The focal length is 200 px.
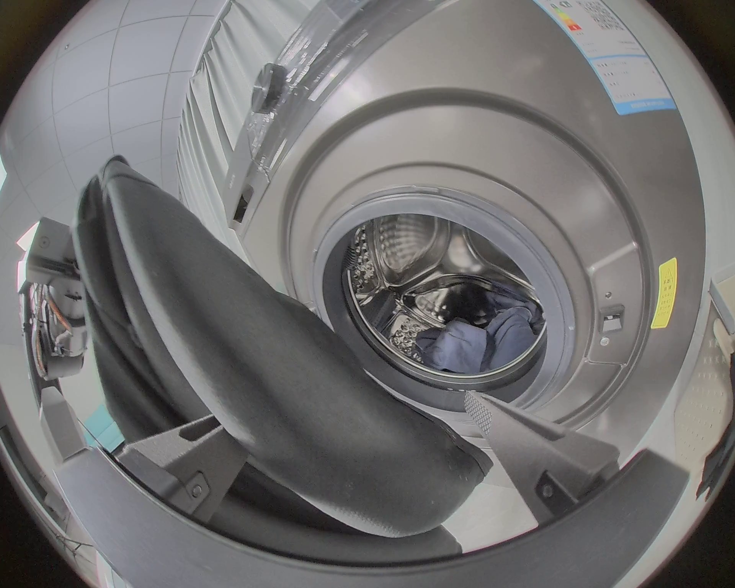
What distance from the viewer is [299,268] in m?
0.300

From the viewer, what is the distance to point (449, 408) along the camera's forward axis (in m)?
0.264

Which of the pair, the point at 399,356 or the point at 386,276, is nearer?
the point at 399,356

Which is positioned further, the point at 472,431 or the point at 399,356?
the point at 399,356

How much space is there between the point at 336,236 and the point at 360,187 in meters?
0.059

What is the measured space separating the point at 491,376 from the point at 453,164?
29.2 cm

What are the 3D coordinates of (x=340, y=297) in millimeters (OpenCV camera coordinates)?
(-45, 8, 333)

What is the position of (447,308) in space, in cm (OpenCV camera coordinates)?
(23.7, 4.6, 56.6)

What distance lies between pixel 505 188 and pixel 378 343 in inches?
12.92

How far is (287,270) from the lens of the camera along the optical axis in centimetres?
31.8

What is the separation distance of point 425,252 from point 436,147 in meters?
0.365

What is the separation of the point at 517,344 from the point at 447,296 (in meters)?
0.246

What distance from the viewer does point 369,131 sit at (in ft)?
0.439

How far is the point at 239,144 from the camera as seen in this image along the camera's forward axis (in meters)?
0.226

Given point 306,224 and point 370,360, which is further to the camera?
point 370,360

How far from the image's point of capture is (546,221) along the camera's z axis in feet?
0.328

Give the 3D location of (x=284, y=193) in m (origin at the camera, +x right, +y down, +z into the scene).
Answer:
(-0.103, -0.122, 0.220)

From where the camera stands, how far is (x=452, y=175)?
12.3 centimetres

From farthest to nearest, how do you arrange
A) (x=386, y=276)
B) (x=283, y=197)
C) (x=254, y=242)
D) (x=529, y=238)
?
(x=386, y=276), (x=254, y=242), (x=283, y=197), (x=529, y=238)

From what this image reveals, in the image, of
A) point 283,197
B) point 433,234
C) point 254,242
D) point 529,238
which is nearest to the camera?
point 529,238

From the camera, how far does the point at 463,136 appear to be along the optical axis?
0.335 ft

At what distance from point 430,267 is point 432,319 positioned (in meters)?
0.185

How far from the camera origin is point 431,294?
57.1 centimetres
